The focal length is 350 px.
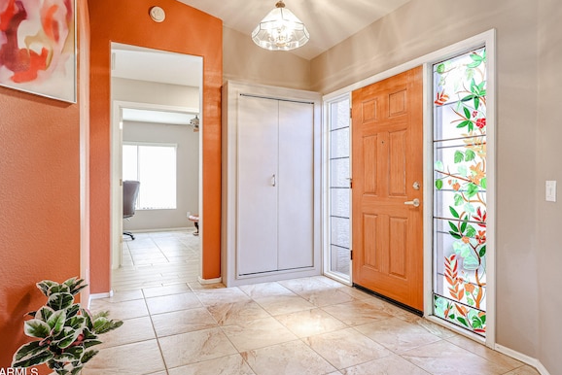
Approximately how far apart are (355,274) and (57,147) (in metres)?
2.78

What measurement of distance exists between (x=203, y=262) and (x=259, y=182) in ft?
3.35

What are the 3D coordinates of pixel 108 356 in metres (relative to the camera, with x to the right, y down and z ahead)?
(-1.07, 1.04, 2.18)

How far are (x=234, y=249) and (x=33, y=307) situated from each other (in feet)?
6.47

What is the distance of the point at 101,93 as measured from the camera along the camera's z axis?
3.21 m

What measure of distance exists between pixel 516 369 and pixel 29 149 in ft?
9.46

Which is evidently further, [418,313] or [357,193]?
[357,193]

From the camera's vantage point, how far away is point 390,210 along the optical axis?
3.08 metres

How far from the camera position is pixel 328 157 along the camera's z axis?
13.1ft

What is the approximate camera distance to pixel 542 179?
6.47 feet

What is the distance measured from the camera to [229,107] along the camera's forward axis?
3.55m

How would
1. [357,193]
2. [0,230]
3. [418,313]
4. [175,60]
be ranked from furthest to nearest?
1. [175,60]
2. [357,193]
3. [418,313]
4. [0,230]

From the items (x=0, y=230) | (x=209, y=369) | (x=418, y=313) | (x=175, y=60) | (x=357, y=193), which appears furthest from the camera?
(x=175, y=60)

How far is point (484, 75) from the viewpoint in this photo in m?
2.35

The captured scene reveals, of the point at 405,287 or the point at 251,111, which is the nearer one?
the point at 405,287

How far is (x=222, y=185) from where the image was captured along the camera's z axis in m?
3.72

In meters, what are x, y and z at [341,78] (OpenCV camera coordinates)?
(0.65, -1.16, 3.74)

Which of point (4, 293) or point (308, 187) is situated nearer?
point (4, 293)

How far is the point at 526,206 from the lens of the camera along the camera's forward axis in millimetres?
2077

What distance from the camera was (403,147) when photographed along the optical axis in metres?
2.94

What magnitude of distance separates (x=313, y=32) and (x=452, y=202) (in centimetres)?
225

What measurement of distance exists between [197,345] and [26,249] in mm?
1175

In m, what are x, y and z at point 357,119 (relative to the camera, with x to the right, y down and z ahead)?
(0.75, -0.67, 3.45)
